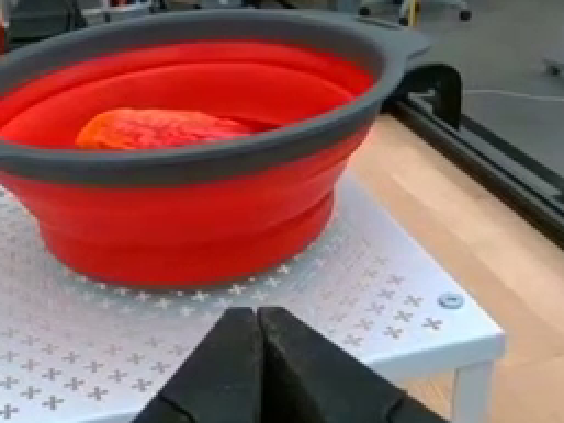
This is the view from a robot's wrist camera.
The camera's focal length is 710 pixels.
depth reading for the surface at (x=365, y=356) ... 26 centimeters
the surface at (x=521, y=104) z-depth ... 311 centimeters
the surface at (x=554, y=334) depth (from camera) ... 49 centimeters
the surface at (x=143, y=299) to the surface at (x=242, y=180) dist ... 8 centimeters
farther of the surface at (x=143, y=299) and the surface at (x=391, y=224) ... the surface at (x=391, y=224)
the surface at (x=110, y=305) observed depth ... 29 centimeters
